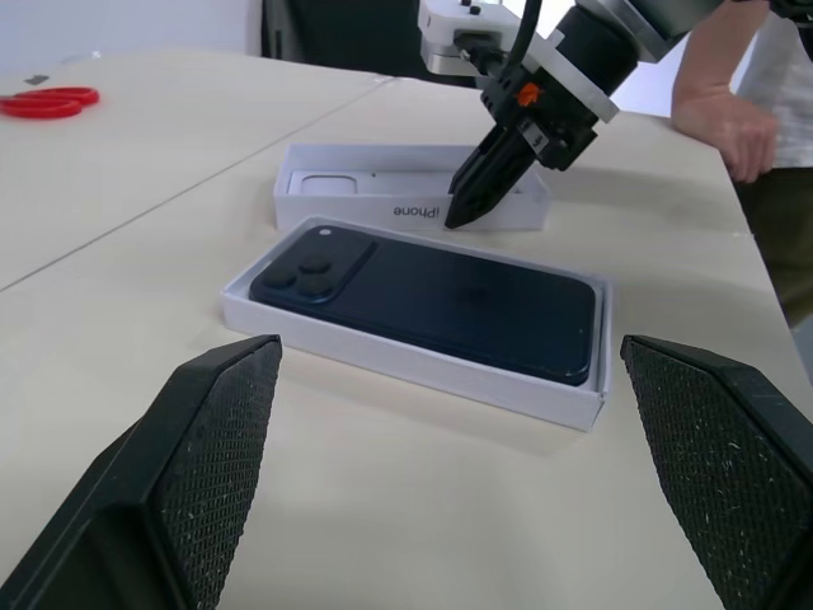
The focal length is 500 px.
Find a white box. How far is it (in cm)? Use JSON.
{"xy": [565, 406], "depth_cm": 19.2}
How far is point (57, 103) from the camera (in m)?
0.486
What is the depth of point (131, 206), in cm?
33.1
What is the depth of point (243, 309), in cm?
22.5
